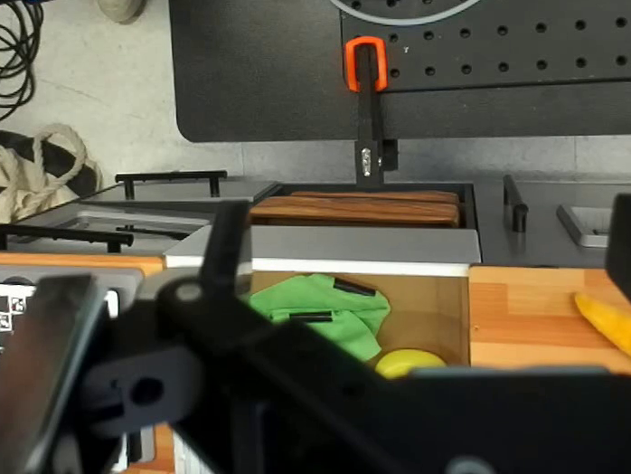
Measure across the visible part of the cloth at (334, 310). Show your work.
Actual size ≈ 13.4 cm
Edge pixels: (275, 285), (379, 329)
Size in pixels = sqrt((379 - 275)^2 + (329 - 285)^2) = 113 px
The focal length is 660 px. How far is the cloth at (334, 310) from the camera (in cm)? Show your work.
Distance = focal length * actual size / size in pixels = 660 * 13.4 / 113 = 78.3 cm
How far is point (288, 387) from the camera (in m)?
0.08
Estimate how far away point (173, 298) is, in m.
0.11
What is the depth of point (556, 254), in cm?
70.2
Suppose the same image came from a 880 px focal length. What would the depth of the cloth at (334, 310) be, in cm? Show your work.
Distance = focal length * actual size / size in pixels = 880 * 13.4 / 113 = 104.4 cm
